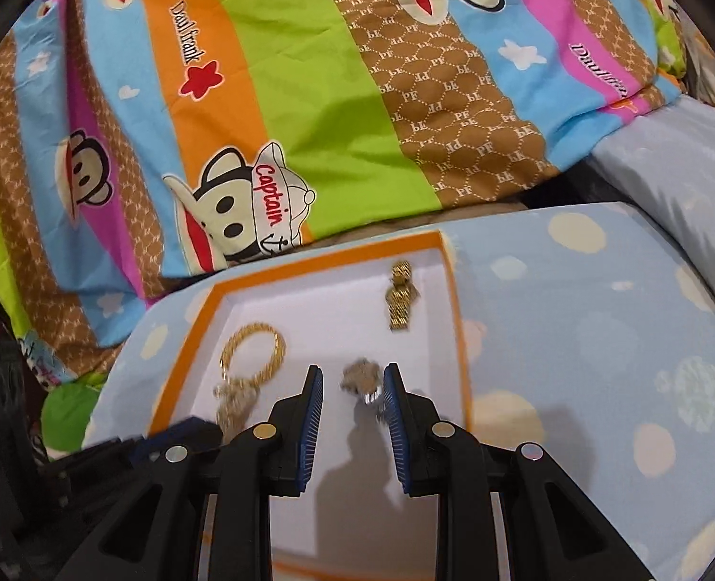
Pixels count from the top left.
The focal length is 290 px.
So how far away from us is pixel (264, 65) in this picture? Answer: 30.2cm.
Please report the distance between the lens and the silver watch at pixel (362, 380). Answer: 16.1cm.
Estimate the distance between the camera and pixel (494, 403). Answer: 13.3cm.
Give me the range from the camera to pixel (143, 128). Answer: 30.6cm.
